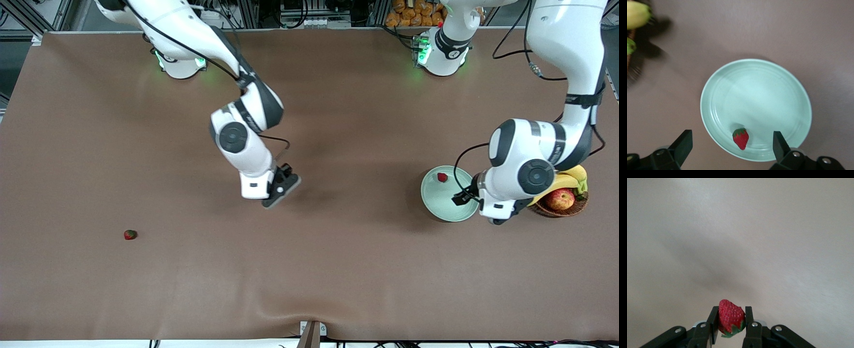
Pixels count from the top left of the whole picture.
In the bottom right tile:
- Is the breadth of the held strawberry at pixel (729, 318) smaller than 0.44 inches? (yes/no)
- No
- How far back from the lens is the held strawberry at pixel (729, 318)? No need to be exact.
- Approximately 5 inches
